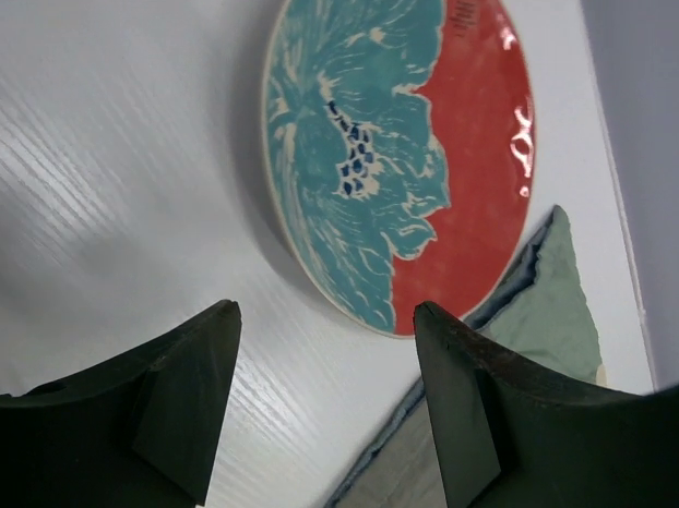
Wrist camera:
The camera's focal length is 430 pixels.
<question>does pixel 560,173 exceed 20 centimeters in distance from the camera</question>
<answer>yep</answer>
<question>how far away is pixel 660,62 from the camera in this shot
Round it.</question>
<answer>40 centimeters</answer>
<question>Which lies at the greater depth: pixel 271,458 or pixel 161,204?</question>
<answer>pixel 271,458</answer>
